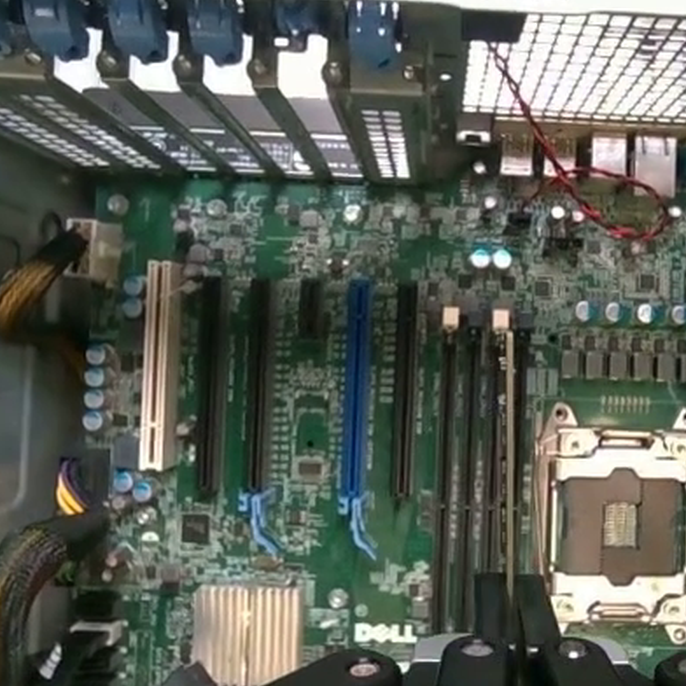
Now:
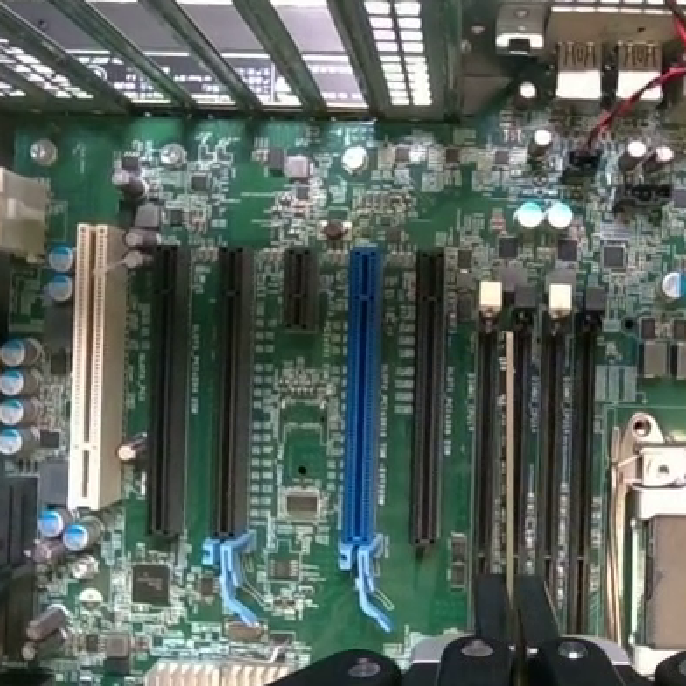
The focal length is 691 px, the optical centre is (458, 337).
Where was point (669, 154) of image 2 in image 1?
[581, 217]
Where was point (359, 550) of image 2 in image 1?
[353, 501]
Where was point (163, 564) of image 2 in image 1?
[205, 513]
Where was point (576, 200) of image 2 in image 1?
[515, 247]
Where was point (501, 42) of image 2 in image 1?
[460, 137]
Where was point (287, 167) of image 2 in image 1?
[302, 218]
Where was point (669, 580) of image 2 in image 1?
[579, 525]
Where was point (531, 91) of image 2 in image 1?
[482, 169]
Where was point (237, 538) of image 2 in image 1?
[263, 492]
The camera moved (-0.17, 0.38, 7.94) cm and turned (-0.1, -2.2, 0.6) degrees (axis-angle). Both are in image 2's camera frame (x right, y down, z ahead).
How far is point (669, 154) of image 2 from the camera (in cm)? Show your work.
In image 1: (581, 217)
Lens distortion: small
Corrected for the turn = (581, 217) rotated by (0.1, 2.2, -0.6) degrees = (607, 213)
Disparity in x = 607 - 669 = -62 px
Pixels from centre = 607 - 458 = 149 px
Depth = (focal length * move right - pixels from centre * move ahead) / disparity = (691 * (-0.17) - 149 * 7.94) / (-62) = (-117.47 - 1183.06) / (-62) = -1300.53 / (-62) = 21.0 cm
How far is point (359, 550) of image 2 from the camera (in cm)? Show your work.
In image 1: (353, 501)
Lens distortion: small
Corrected for the turn = (353, 501) rotated by (0.1, 2.2, -0.6) degrees = (382, 500)
Disparity in y = 500 - 550 = -50 px
Pixels from centre = 500 - 337 = 163 px
Depth = (focal length * move down - pixels from centre * move ahead) / disparity = (691 * 0.38 - 163 * 7.94) / (-50) = (262.58 - 1294.22) / (-50) = -1031.64 / (-50) = 20.6 cm
